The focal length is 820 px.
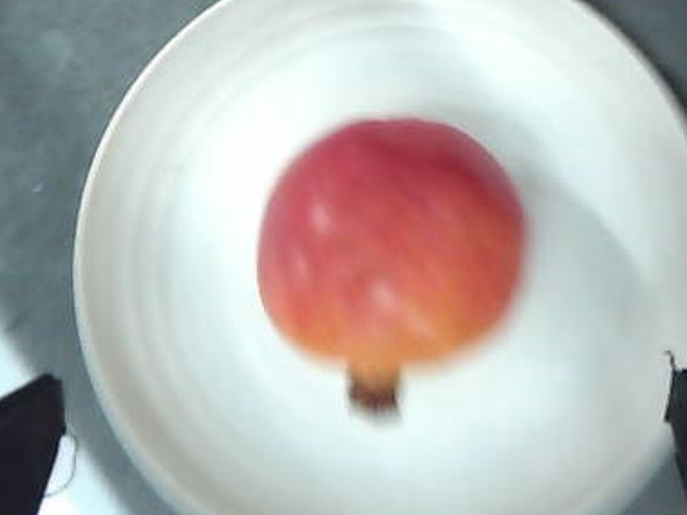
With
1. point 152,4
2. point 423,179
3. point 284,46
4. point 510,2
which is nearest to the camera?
point 423,179

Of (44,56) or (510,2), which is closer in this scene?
(510,2)

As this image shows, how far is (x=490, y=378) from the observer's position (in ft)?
0.884

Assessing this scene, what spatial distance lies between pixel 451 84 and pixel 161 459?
155 millimetres

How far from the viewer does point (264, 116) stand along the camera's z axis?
0.918 feet

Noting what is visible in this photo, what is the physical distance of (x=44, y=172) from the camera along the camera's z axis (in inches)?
11.91

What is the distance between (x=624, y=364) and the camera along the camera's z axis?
25.6cm

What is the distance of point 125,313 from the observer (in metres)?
0.278

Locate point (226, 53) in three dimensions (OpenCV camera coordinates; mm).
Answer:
(-39, -68, 270)

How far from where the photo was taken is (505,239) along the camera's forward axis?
21.8cm

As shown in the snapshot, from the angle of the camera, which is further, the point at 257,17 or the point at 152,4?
the point at 152,4

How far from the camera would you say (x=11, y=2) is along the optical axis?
0.996 ft

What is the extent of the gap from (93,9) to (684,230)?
218mm

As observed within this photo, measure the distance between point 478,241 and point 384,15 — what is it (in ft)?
0.314

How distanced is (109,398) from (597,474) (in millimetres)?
155

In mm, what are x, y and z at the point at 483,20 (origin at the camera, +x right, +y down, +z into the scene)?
(45, -76, 256)

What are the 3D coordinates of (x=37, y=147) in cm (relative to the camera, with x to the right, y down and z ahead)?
(-11.3, -4.1, 30.3)

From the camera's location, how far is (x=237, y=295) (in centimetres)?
28.4

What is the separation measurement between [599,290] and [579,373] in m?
0.027

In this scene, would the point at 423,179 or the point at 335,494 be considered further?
the point at 335,494

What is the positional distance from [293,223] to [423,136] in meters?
0.043

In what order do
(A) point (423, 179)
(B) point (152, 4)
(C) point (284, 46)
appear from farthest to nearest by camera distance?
(B) point (152, 4), (C) point (284, 46), (A) point (423, 179)

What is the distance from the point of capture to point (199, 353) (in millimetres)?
282
